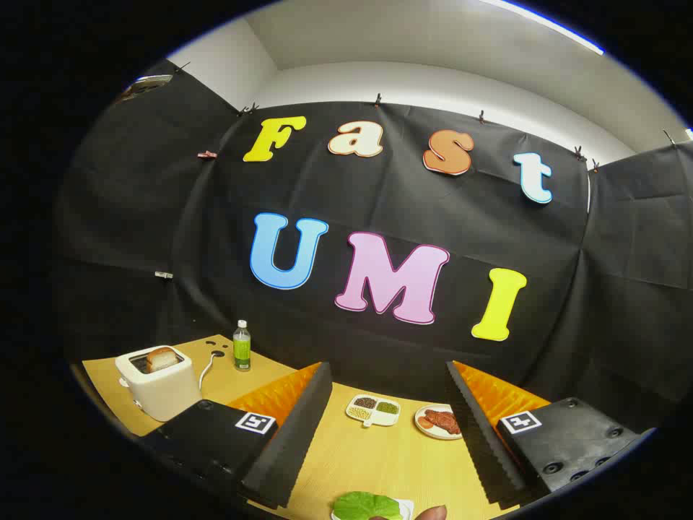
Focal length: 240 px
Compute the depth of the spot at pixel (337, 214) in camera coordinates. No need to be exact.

84cm

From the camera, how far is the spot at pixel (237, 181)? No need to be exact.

100cm

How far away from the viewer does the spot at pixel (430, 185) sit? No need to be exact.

77cm

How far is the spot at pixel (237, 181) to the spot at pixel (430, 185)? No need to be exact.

88cm

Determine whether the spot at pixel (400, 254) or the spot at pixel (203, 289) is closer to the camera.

the spot at pixel (400, 254)

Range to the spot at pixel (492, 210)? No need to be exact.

71cm

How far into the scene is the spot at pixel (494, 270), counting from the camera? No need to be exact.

69cm

